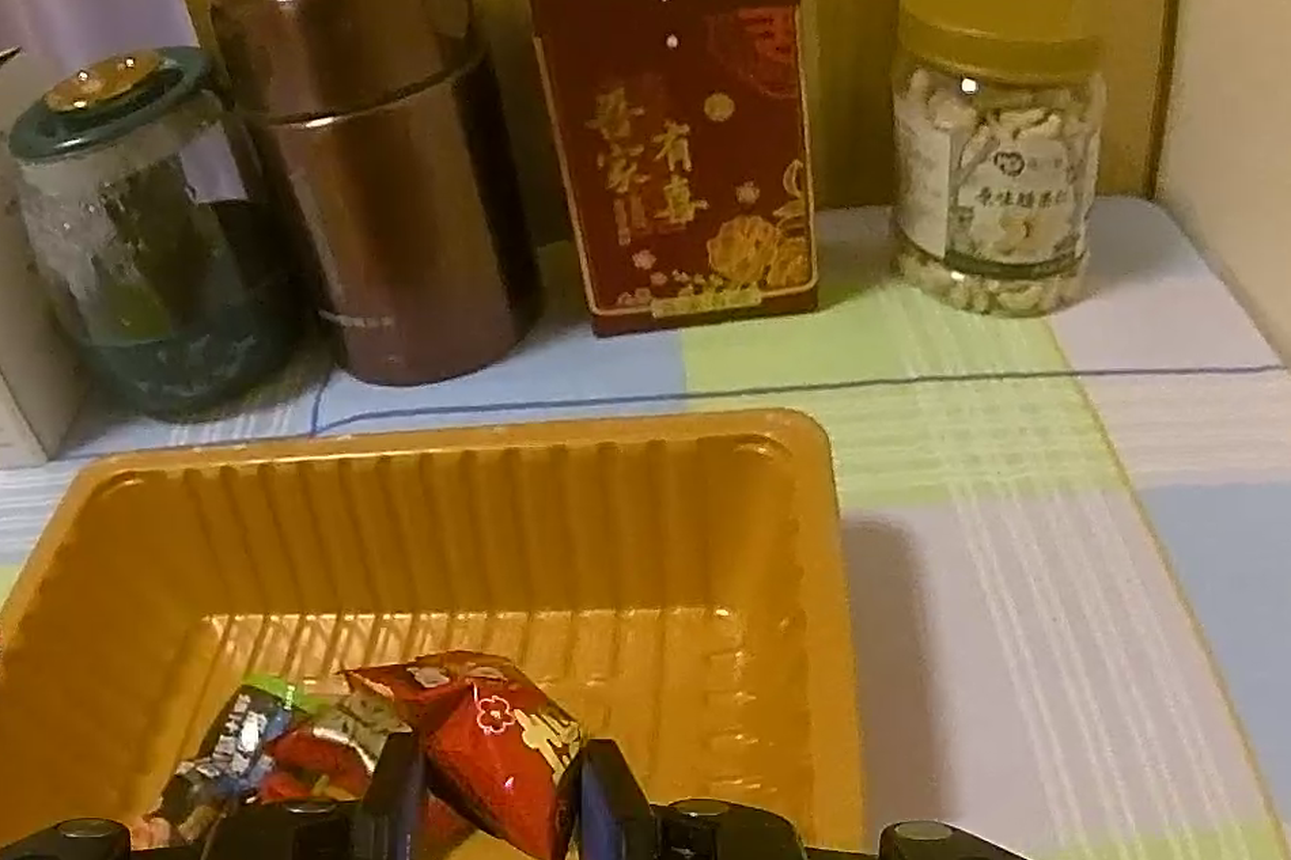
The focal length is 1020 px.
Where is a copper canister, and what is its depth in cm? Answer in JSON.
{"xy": [348, 41], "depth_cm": 36.1}
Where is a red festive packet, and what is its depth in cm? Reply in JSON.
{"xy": [673, 72], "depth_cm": 36.7}
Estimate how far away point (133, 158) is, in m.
0.389
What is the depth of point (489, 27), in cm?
43.0
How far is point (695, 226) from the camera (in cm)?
41.5
